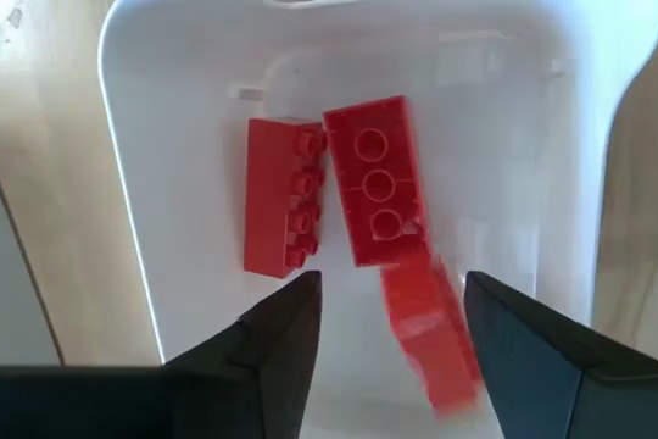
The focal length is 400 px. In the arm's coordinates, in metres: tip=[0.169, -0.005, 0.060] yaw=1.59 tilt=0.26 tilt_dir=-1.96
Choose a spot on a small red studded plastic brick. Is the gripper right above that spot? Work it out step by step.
Small red studded plastic brick: pixel (422, 300)
Spot straight below the gripper: (420, 239)
Gap right in the image ≈ 0.003 m
Gap up in the image ≈ -0.024 m
Image right, in the arm's axes = (cos(yaw), sin(yaw)) = (cos(1.59), sin(1.59)) = (-0.019, 1.000)
Image up, in the arm's axes = (-sin(yaw), cos(yaw)) = (-1.000, -0.019)
Move = gap right × image right + gap up × image up = 0.003 × (-0.019, 1.000) + (-0.024) × (-1.000, -0.019) = (0.024, 0.003) m
New position = tip + move = (0.169, -0.005) + (0.024, 0.003) = (0.193, -0.002) m
Length of the move = √(0.024² + 0.003²) = 0.024 m
Lined up (within 0.02 m)? 0.024 ≥ 0.02, so no
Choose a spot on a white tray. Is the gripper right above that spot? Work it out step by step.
White tray: pixel (513, 71)
Spot straight below the gripper: (420, 239)
Gap right in the image ≈ 0.033 m
Gap up in the image ≈ 0.065 m
Image right, in the arm's axes = (cos(yaw), sin(yaw)) = (cos(1.59), sin(1.59)) = (-0.019, 1.000)
Image up, in the arm's axes = (-sin(yaw), cos(yaw)) = (-1.000, -0.019)
Move = gap right × image right + gap up × image up = 0.033 × (-0.019, 1.000) + 0.065 × (-1.000, -0.019) = (-0.066, 0.032) m
New position = tip + move = (0.169, -0.005) + (-0.066, 0.032) = (0.103, 0.027) m
Length of the move = √((-0.066)² + 0.032²) = 0.073 m
Lined up (within 0.02 m)? 0.073 ≥ 0.02, so no
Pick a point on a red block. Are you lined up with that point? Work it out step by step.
Red block: pixel (285, 140)
Spot straight below the gripper: (420, 239)
Gap right in the image ≈ -0.052 m
Gap up in the image ≈ 0.039 m
Image right, in the arm's axes = (cos(yaw), sin(yaw)) = (cos(1.59), sin(1.59)) = (-0.019, 1.000)
Image up, in the arm's axes = (-sin(yaw), cos(yaw)) = (-1.000, -0.019)
Move = gap right × image right + gap up × image up = -0.052 × (-0.019, 1.000) + 0.039 × (-1.000, -0.019) = (-0.038, -0.053) m
New position = tip + move = (0.169, -0.005) + (-0.038, -0.053) = (0.131, -0.058) m
Length of the move = √((-0.038)² + (-0.053)²) = 0.065 m
Lined up (within 0.02 m)? 0.065 ≥ 0.02, so no
